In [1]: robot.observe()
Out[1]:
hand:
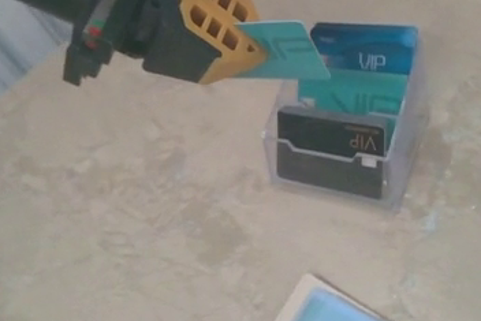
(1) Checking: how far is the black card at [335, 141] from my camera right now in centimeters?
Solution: It's about 39.9 cm away.
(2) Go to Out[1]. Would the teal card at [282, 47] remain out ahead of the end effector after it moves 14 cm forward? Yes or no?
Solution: Yes
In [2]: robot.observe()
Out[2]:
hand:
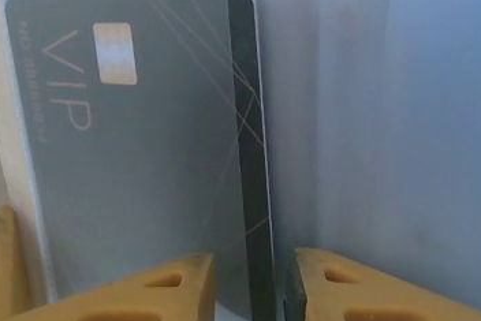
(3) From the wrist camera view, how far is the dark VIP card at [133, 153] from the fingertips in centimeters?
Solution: It's 3.1 cm.
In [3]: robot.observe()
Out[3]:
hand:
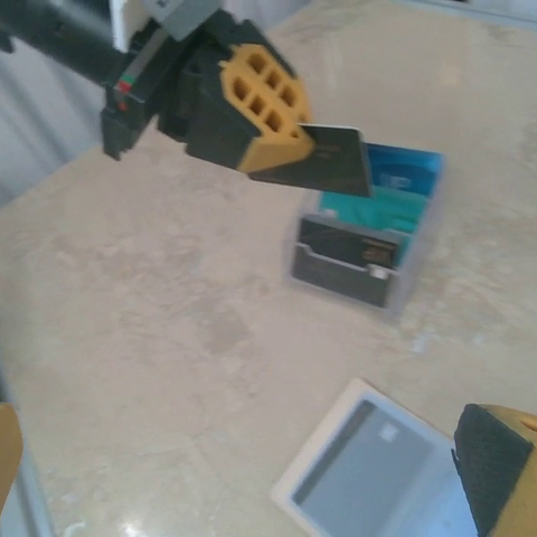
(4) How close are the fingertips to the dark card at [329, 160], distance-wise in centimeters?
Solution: Around 17.8 cm, I'd say.
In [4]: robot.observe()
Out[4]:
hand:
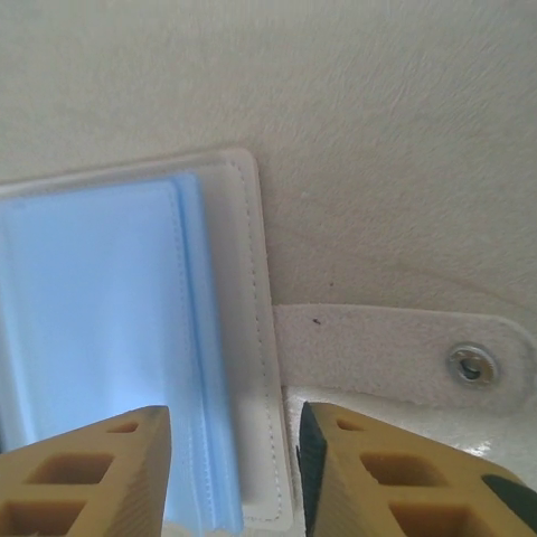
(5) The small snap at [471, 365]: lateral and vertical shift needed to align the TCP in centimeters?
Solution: Shift it 5.6 cm to the right and 0.3 cm up.
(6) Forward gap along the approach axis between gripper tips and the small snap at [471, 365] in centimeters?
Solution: Around 1.6 cm to go.
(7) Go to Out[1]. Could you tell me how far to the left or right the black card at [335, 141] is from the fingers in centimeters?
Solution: Maybe 5.8 cm to the right.
